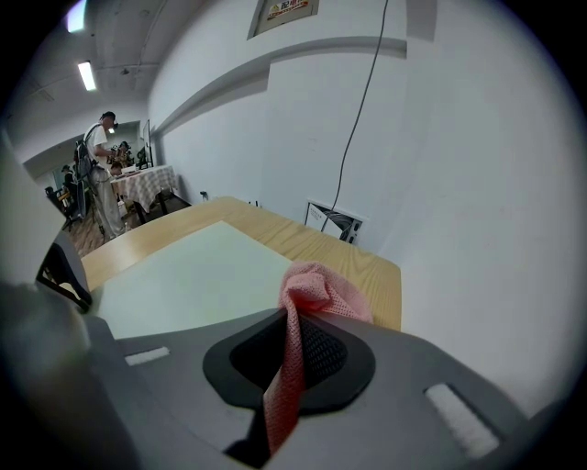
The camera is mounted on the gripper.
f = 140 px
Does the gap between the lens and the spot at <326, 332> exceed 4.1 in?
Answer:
No
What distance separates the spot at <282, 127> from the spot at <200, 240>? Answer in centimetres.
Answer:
Around 73.2 cm
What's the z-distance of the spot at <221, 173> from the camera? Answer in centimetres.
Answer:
Around 112.9 cm
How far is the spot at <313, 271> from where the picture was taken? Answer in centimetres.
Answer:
Around 12.6 cm
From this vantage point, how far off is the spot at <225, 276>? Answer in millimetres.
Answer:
Around 135 mm
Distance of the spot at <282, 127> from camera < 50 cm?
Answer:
No
